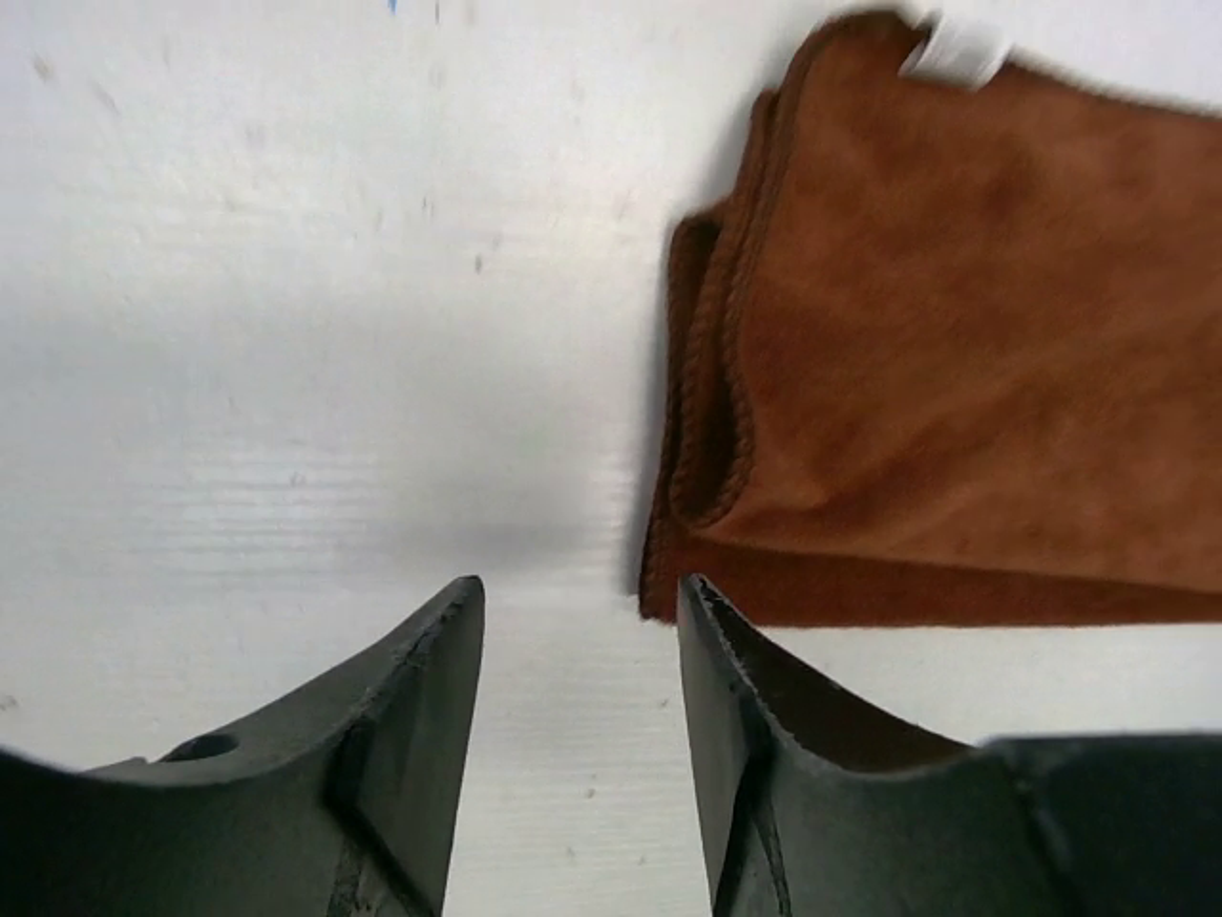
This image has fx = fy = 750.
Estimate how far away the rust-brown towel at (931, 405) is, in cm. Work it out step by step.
Real size ≈ 15.5 cm
Endpoints: (931, 85), (931, 621)
Apparent size = 621 − 85 = 536 px
Depth = focal length × real size ÷ apparent size = 750 × 15.5 ÷ 536 = 21.7 cm
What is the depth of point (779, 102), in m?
0.189
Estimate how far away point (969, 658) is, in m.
0.248
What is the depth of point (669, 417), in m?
0.202
